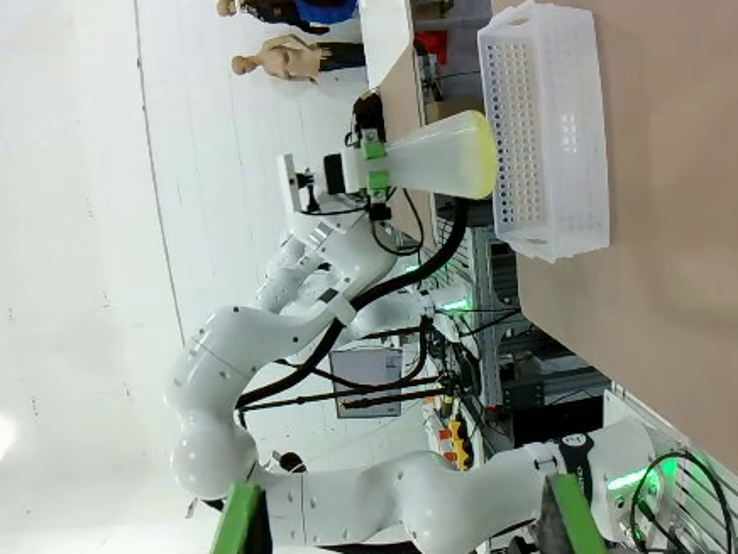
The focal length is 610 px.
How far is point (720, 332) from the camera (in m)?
0.467
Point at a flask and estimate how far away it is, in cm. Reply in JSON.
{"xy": [439, 156], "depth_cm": 65.9}
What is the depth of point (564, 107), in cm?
59.5
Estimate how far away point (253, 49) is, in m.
3.778
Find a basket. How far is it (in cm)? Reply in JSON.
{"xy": [547, 124], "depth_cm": 59.7}
